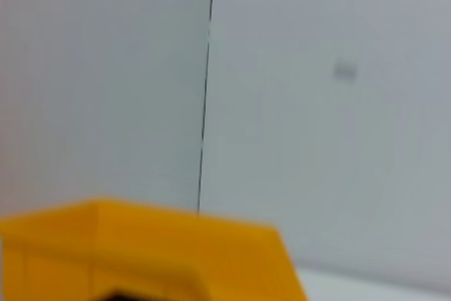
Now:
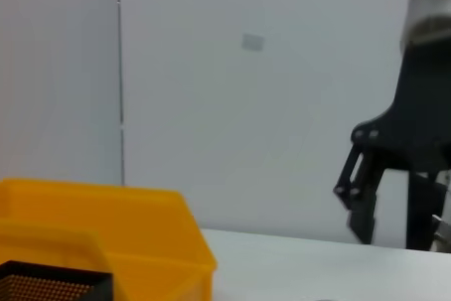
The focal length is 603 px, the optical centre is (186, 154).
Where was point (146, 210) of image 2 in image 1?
[240, 244]
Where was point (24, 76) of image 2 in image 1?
[116, 97]
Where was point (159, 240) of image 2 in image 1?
[251, 278]
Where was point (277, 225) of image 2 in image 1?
[359, 266]
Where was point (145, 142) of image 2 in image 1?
[224, 169]
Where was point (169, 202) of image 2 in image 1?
[265, 239]
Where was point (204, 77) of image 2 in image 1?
[291, 108]
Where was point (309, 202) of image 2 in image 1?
[395, 245]
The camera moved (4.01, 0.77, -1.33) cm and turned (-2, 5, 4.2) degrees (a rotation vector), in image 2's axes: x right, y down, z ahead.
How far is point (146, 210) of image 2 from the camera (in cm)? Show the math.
In image 1: (240, 244)
Lens distortion: small
With the camera's turn undone = (240, 244) rotated by (2, -5, -4.2) degrees = (193, 220)
Disparity in x = 193 - 146 = 47 px
Pixels from centre = 193 - 186 = 7 px
Depth = (focal length * move right - pixels from centre * move ahead) / disparity = (603 * 4.01 - 7 * (-1.33)) / 47 = (2418.03 - (-9.31)) / 47 = 2427.34 / 47 = 51.6 cm
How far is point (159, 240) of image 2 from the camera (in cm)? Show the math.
In image 1: (251, 278)
Lens distortion: small
With the camera's turn undone = (251, 278) rotated by (2, -5, -4.2) degrees = (206, 252)
Disparity in x = 206 - 159 = 47 px
Pixels from centre = 206 - 186 = 20 px
Depth = (focal length * move right - pixels from centre * move ahead) / disparity = (603 * 4.01 - 20 * (-1.33)) / 47 = (2418.03 - (-26.6)) / 47 = 2444.63 / 47 = 52.0 cm
